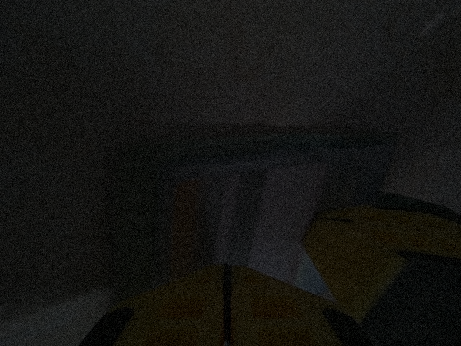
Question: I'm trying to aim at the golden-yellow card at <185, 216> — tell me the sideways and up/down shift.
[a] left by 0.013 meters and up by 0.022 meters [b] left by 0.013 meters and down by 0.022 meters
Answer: a

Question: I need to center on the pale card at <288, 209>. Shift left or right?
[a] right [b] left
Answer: a

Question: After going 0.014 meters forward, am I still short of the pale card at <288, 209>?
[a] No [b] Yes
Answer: b

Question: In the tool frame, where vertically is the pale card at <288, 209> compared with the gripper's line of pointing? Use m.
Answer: Up by 0.008 meters.

